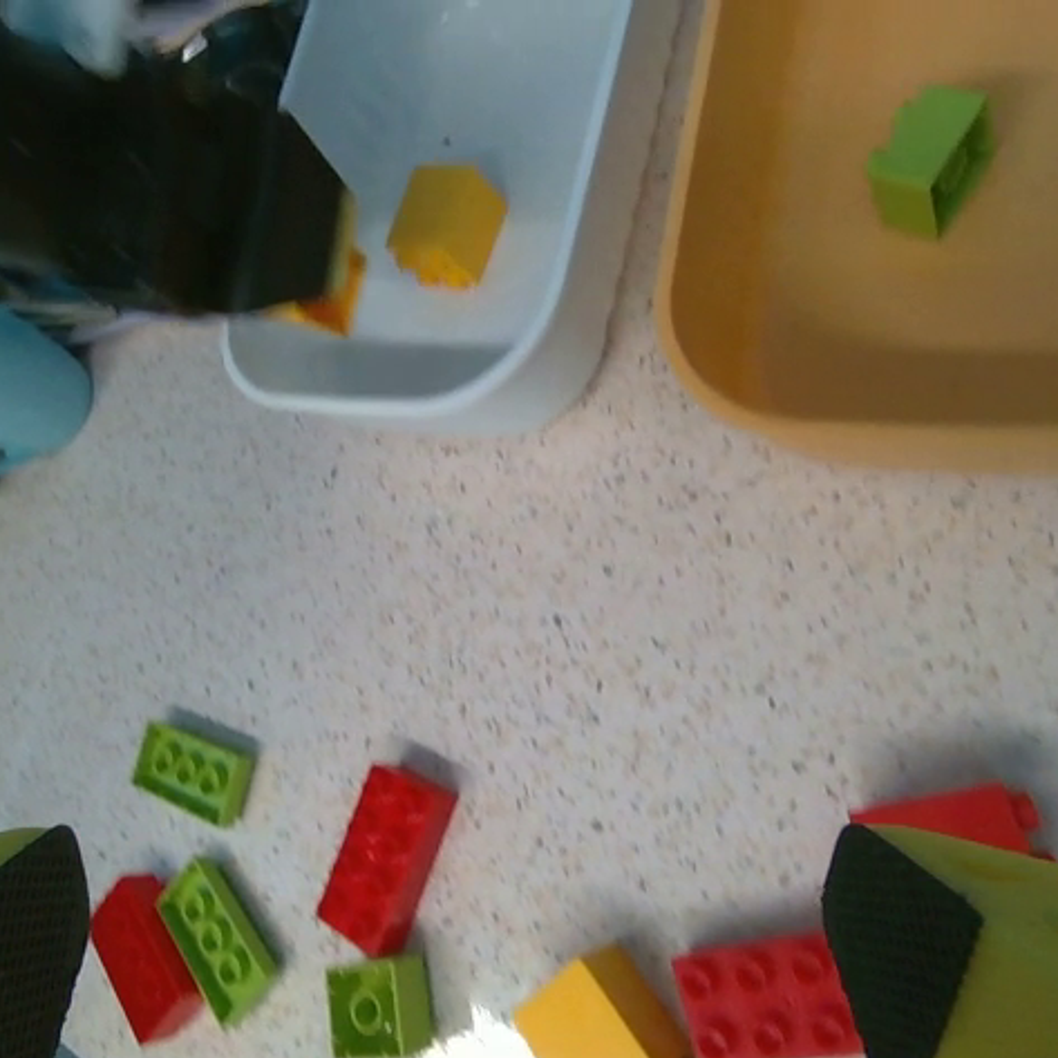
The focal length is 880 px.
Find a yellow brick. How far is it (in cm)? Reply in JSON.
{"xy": [446, 229], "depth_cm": 36.0}
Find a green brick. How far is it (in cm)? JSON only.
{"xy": [211, 929], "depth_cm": 37.1}
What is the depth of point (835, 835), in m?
0.264
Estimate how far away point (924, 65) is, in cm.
29.8
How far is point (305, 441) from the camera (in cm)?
42.2
